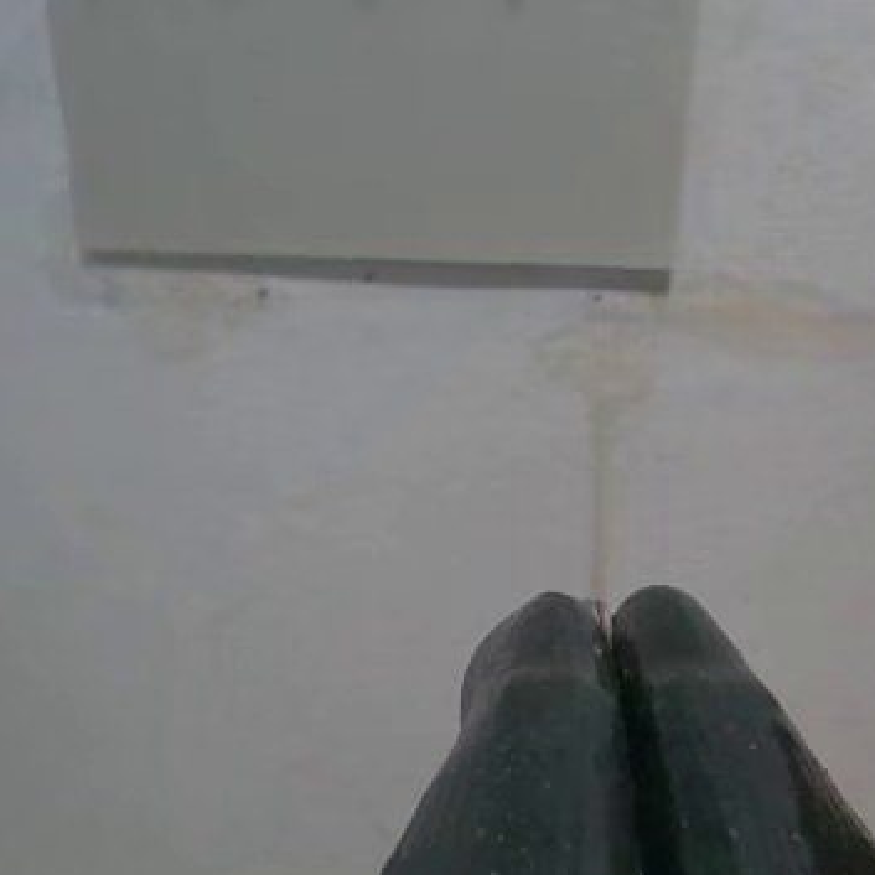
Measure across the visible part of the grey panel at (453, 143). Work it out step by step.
Real size ≈ 28.0 cm
Opposite edges: (68, 143), (682, 143)
Size in pixels = 682 - 68 = 614 px
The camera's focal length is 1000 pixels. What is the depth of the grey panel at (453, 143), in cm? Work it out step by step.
Distance = focal length * real size / size in pixels = 1000 * 28.0 / 614 = 45.6 cm
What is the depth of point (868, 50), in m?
0.40
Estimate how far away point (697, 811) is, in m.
0.06
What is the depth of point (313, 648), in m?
0.55
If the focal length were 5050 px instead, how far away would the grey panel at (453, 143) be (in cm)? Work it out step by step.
Distance = focal length * real size / size in pixels = 5050 * 28.0 / 614 = 230.3 cm
